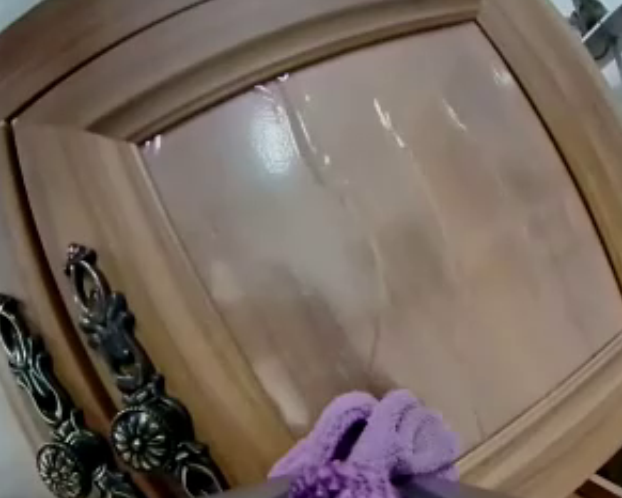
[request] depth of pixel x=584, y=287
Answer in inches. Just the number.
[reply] 4.6
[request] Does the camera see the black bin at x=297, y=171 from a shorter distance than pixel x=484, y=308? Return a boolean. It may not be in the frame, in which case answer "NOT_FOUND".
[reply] NOT_FOUND
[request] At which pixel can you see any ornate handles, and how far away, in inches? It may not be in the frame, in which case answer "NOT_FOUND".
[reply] x=135, y=428, 3.4 in
